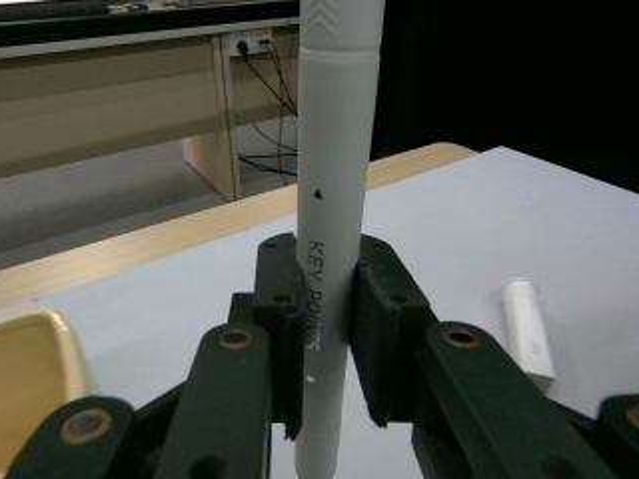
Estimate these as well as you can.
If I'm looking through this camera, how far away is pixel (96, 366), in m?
0.3 m
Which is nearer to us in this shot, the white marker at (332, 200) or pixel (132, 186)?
the white marker at (332, 200)
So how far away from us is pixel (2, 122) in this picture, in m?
1.3 m
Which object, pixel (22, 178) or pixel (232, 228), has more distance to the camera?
pixel (22, 178)
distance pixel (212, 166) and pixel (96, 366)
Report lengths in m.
1.7 m
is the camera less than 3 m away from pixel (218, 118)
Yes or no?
yes
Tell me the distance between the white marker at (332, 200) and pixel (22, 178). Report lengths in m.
2.5 m
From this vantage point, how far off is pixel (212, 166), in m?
1.9 m
